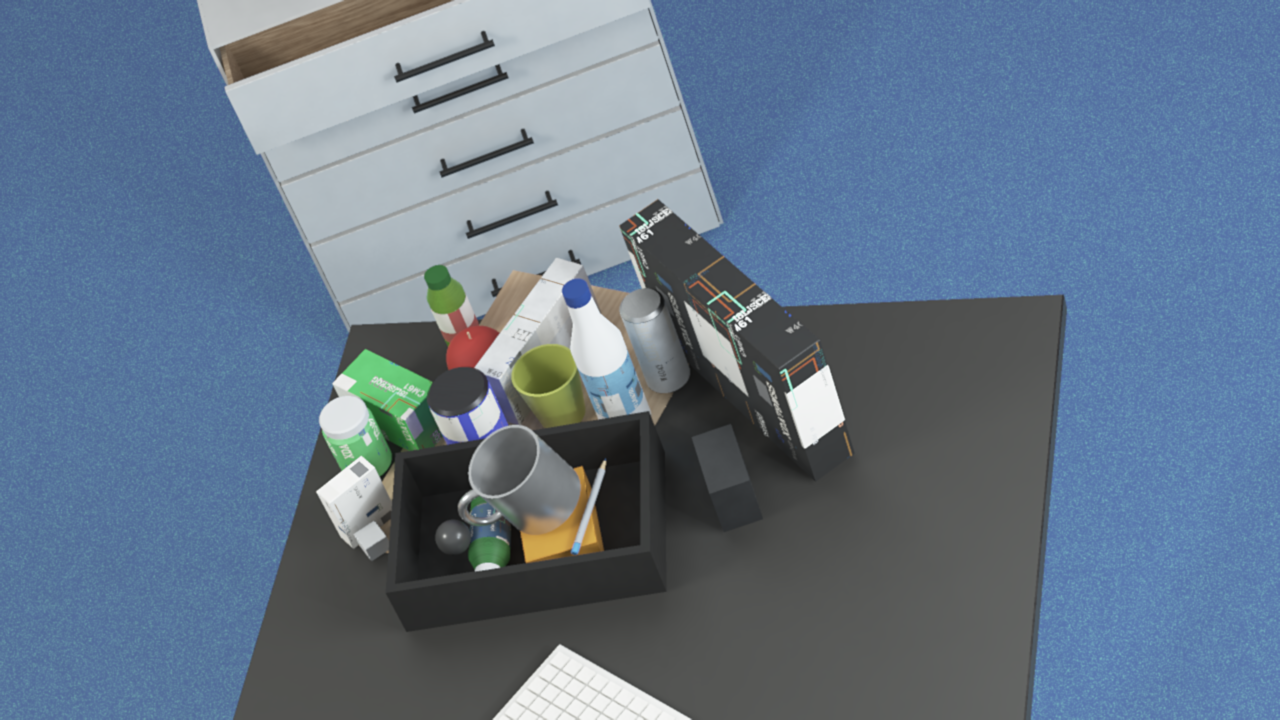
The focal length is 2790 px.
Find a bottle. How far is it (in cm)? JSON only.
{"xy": [448, 302], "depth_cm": 332.8}
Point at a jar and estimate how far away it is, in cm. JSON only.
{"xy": [354, 434], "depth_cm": 322.3}
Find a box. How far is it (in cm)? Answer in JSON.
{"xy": [356, 500], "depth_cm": 318.7}
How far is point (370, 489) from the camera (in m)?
3.19
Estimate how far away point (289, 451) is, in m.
4.52
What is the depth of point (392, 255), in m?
4.46
